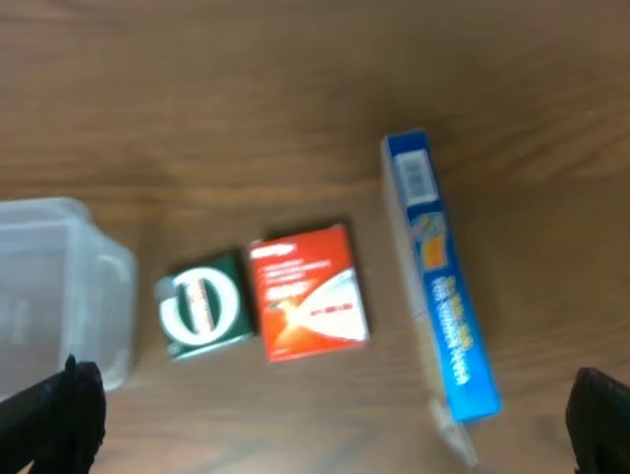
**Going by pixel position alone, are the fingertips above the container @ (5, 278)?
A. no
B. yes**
A

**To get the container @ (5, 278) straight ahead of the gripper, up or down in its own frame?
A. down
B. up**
A

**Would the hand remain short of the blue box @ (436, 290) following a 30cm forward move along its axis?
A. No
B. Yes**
A

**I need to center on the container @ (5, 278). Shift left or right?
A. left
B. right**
A

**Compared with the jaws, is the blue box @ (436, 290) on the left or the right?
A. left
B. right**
B

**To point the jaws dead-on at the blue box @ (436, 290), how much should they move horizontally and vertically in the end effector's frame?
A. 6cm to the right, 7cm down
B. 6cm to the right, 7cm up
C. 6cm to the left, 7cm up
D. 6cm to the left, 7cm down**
A

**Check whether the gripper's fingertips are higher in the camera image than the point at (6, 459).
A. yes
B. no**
A

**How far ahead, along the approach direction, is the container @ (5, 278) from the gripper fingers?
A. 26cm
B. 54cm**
A

